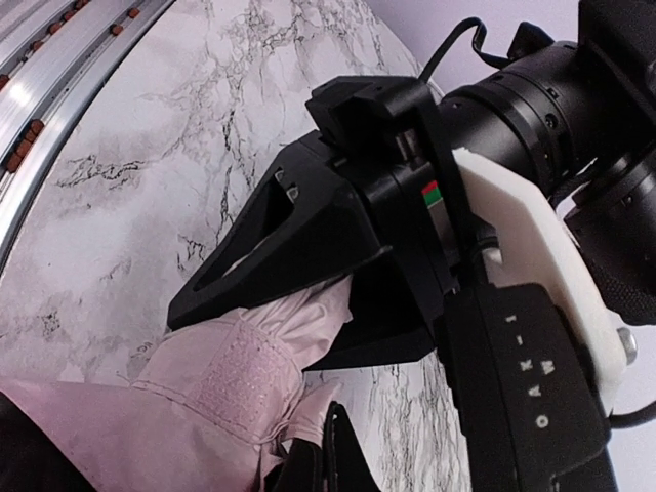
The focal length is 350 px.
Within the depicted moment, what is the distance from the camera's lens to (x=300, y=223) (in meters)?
0.089

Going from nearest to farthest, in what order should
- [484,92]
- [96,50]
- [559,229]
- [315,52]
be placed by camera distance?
[559,229]
[484,92]
[96,50]
[315,52]

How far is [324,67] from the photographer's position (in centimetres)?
29.7

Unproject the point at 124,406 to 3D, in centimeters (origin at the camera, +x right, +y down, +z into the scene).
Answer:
(-4.7, 3.9, 7.0)

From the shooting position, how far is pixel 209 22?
0.669ft

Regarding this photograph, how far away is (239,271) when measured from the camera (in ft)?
0.326

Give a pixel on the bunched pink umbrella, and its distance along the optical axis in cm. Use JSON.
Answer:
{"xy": [241, 384], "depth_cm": 8.4}

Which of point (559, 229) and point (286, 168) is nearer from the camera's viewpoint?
point (559, 229)

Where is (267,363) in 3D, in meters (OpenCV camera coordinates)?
(-0.014, 0.032, 0.090)

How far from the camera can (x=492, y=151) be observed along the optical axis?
9.9cm

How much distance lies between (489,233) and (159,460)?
103 millimetres

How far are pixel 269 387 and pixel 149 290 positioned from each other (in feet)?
0.246

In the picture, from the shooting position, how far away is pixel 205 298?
0.103 metres

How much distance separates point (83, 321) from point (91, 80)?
113 mm

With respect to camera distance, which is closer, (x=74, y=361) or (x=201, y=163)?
(x=74, y=361)

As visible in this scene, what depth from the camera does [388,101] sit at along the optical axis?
3.02 inches

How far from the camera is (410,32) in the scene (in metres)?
0.545
